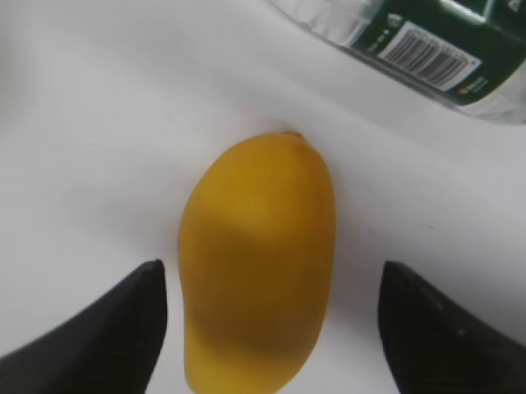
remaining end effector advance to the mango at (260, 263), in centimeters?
2.7 cm

